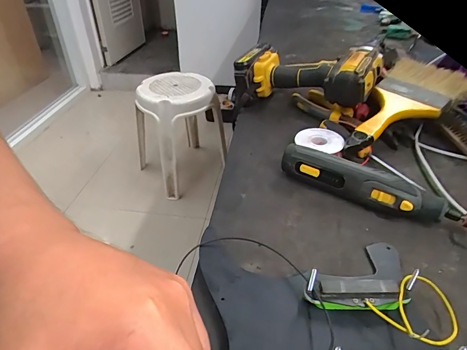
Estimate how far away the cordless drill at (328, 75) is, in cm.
55.4
